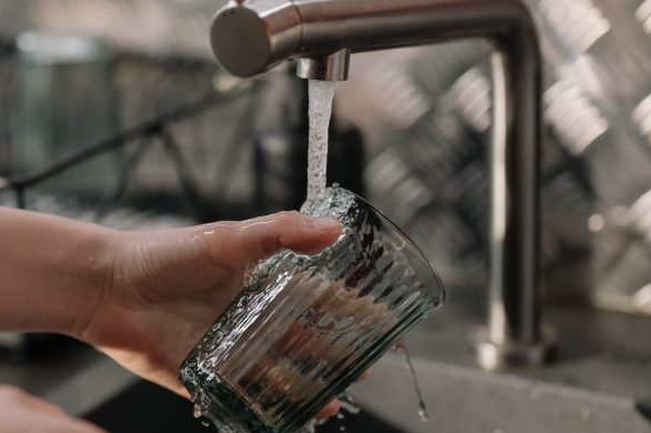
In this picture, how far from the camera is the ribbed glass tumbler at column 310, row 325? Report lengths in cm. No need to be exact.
Around 74 cm.

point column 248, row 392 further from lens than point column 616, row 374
no

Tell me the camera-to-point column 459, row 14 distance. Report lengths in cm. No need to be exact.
Estimated at 83 cm.

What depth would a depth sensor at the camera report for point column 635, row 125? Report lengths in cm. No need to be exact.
Roughly 100 cm.

